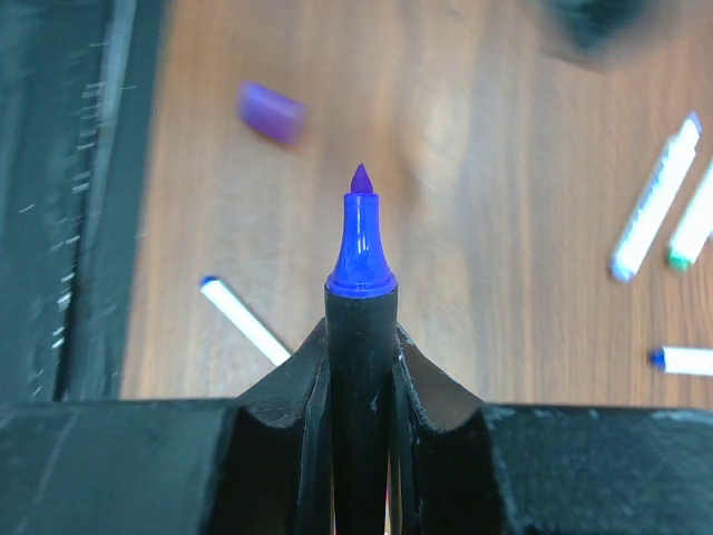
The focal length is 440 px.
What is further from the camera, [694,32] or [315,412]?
[694,32]

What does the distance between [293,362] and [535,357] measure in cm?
20.2

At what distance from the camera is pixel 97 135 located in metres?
0.266

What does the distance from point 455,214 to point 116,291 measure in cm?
20.9

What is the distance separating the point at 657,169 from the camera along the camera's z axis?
273 mm

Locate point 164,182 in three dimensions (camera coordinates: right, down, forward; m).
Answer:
(-0.122, -0.056, 0.265)

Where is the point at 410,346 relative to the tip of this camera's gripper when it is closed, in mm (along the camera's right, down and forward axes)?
(13, 1, -36)

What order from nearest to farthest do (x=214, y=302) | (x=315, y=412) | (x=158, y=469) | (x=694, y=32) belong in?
(x=158, y=469)
(x=315, y=412)
(x=214, y=302)
(x=694, y=32)

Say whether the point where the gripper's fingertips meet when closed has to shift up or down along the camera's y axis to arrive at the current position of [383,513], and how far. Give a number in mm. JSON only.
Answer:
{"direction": "down", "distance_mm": 43}

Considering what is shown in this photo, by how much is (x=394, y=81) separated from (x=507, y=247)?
12.5cm

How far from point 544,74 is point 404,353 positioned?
24.7cm

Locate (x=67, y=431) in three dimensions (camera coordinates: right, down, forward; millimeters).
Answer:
(-23, 12, 33)

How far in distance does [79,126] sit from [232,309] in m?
0.146

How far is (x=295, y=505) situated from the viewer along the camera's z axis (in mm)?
62

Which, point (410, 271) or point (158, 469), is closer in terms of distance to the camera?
point (158, 469)

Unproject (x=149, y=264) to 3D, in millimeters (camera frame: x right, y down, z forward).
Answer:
(-129, -6, 261)

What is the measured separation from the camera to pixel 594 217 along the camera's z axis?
27.0 centimetres

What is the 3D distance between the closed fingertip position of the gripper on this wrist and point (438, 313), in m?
0.123

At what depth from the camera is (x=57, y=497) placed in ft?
0.099

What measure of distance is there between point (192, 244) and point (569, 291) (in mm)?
231

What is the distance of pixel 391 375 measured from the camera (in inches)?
3.89

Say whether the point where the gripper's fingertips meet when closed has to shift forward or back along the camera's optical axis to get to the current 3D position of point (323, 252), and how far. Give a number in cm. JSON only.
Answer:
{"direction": "forward", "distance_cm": 11.5}

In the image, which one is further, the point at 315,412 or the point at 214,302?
the point at 214,302

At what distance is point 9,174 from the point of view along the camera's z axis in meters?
0.257

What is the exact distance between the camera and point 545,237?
0.880ft

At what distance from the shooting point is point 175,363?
0.844 feet

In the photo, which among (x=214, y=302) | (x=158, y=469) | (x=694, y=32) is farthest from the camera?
(x=694, y=32)
